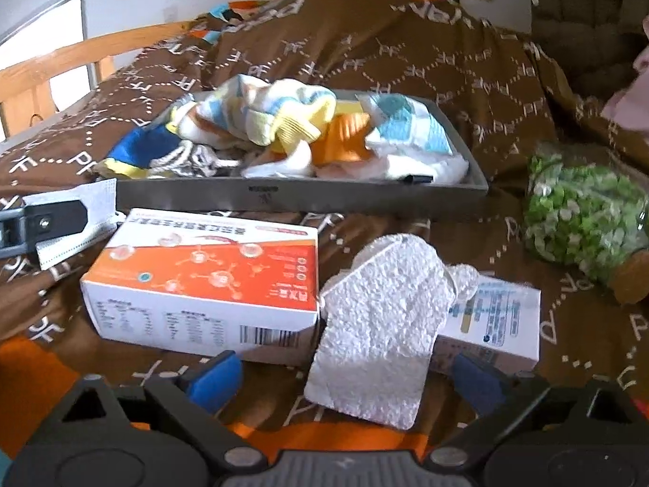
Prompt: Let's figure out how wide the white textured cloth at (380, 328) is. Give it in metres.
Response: about 0.060 metres

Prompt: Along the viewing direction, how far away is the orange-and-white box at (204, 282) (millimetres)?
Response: about 161 millimetres

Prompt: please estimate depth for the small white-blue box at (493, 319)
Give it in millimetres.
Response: about 171 millimetres

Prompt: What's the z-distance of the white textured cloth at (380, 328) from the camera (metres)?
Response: about 0.160 metres

